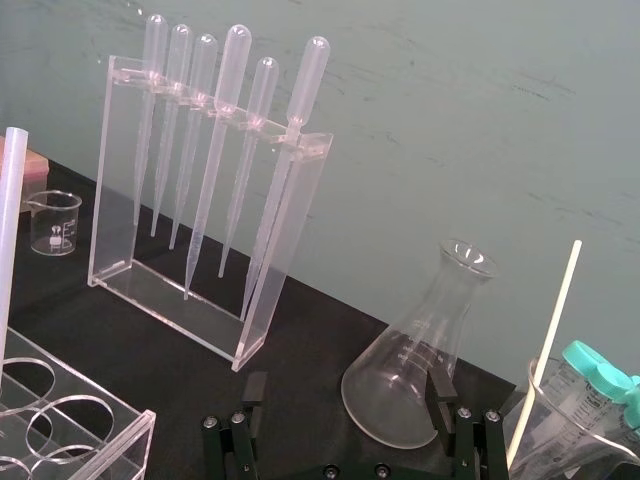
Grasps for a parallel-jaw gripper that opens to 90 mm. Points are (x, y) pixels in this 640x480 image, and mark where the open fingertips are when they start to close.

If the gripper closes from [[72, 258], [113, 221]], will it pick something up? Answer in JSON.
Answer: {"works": false, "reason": "slips"}

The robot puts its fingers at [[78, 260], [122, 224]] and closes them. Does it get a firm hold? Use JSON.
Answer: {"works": false, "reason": "misses"}

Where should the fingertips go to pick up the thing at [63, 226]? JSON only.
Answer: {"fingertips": [[11, 226], [92, 229]]}

